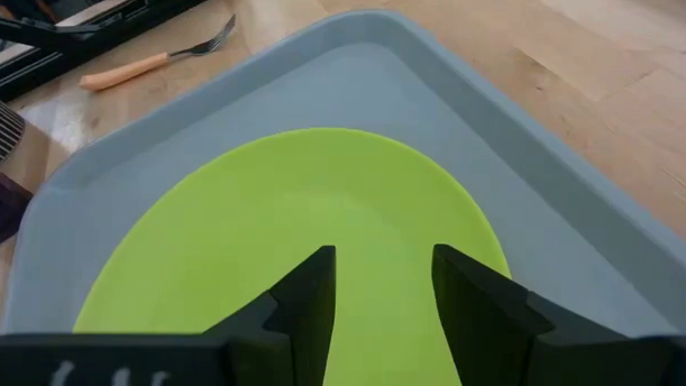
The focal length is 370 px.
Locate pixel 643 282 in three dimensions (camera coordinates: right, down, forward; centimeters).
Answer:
(13.6, 4.0, 16.0)

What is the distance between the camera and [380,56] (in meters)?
0.31

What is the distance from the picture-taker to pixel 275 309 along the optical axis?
0.07 metres

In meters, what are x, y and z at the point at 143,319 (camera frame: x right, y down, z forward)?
(-0.125, 0.079, 0.226)

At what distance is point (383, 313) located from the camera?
18.9 cm

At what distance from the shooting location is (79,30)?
1.530 feet

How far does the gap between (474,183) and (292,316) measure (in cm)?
18.1

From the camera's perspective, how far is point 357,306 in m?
0.20

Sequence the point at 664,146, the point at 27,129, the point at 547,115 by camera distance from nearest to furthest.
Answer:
the point at 664,146
the point at 547,115
the point at 27,129

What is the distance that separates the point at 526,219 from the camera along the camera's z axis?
0.20 m

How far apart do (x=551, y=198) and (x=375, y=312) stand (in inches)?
4.46

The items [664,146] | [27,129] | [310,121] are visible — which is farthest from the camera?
[27,129]

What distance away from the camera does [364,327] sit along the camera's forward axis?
0.19 metres

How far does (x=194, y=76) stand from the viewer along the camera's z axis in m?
0.39

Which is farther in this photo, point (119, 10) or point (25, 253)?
point (119, 10)

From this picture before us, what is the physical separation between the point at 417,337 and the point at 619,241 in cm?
10.5

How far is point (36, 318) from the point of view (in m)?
0.25

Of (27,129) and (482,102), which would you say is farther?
(27,129)

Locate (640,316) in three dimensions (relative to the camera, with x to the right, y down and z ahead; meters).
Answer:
(0.132, 0.055, 0.158)

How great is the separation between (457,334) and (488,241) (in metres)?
0.10

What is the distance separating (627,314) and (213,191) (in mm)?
248

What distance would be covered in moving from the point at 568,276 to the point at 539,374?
0.14 meters
